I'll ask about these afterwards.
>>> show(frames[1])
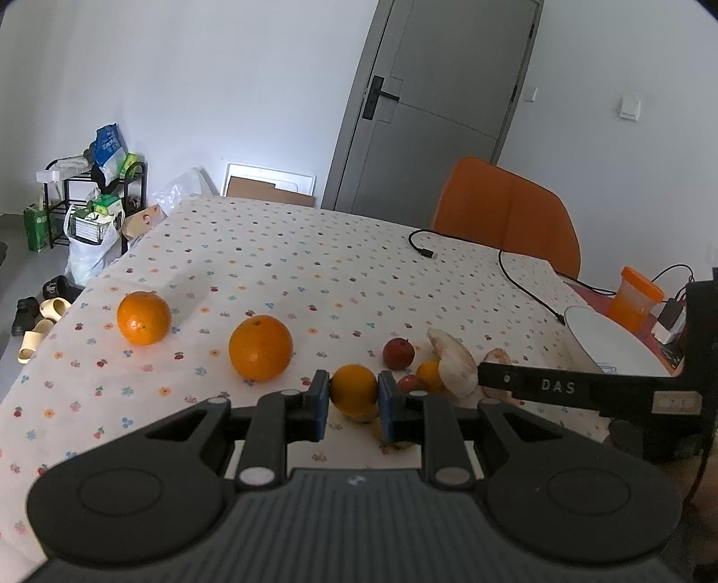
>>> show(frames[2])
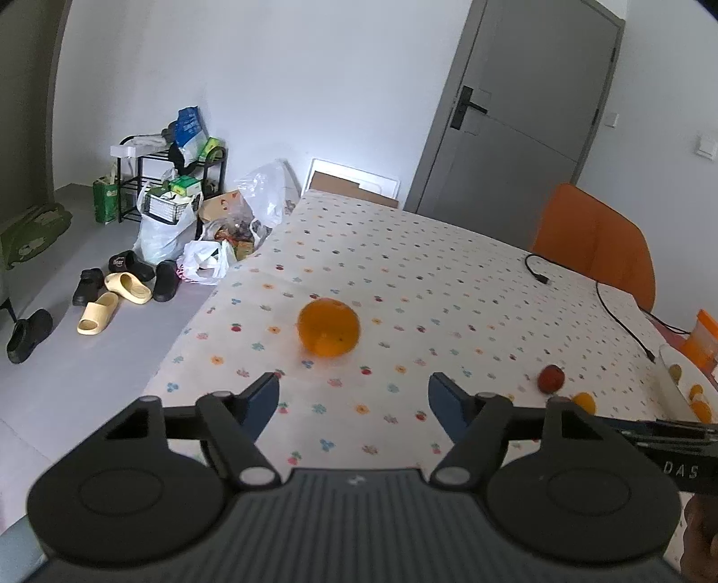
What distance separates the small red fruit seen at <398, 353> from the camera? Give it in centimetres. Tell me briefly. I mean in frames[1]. Looks like 24.7 cm.
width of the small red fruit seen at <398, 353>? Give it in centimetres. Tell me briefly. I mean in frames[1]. About 2.5 cm.
